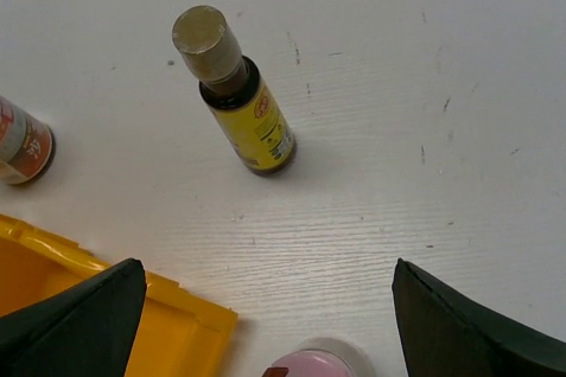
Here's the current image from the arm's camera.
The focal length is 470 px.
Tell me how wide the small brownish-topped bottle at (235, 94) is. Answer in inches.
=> About 1.4 in.
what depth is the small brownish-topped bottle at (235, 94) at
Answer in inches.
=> About 10.1 in.
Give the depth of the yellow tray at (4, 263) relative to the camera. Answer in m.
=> About 0.327 m.
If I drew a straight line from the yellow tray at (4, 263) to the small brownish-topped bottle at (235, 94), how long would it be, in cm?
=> About 21.1 cm.
